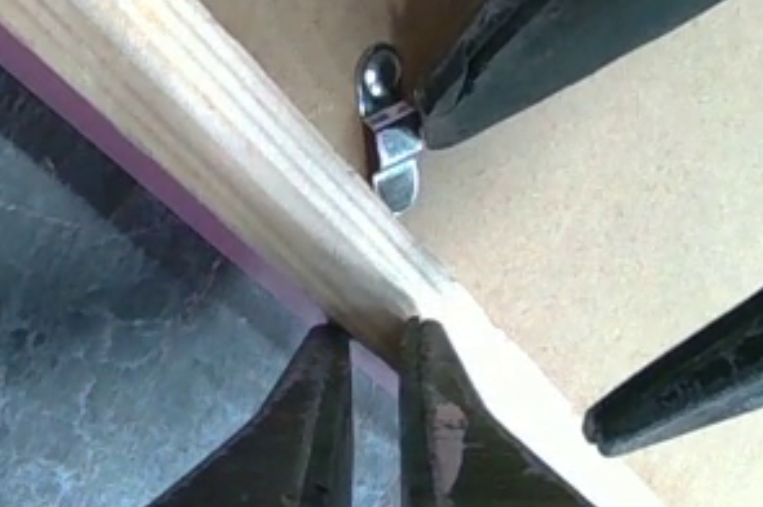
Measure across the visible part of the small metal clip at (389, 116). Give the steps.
Real size ≈ 2.3 cm
Edges: (376, 45), (407, 210)
Size in the image = √((407 - 376)² + (210 - 45)²) = 168 px
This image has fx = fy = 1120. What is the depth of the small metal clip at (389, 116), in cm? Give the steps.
Distance = focal length · real size / size in the image = 1120 · 2.3 / 168 = 15.3 cm
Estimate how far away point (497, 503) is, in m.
0.086
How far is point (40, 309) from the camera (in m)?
0.132
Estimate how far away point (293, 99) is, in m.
0.136
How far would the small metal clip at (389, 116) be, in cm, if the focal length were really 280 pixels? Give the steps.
Distance = focal length · real size / size in the image = 280 · 2.3 / 168 = 3.8 cm
